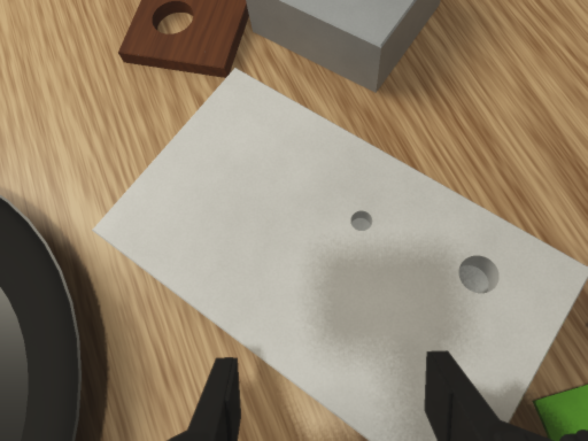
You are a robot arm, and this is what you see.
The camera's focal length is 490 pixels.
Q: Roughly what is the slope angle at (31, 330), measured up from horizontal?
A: 22°
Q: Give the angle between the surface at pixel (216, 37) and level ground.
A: 0°
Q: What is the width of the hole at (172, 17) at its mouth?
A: 22 mm
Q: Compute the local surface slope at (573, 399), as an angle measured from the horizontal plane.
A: 0°
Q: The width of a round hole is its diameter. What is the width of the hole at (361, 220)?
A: 8 mm
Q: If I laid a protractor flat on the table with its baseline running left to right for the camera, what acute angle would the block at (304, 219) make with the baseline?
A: 36°
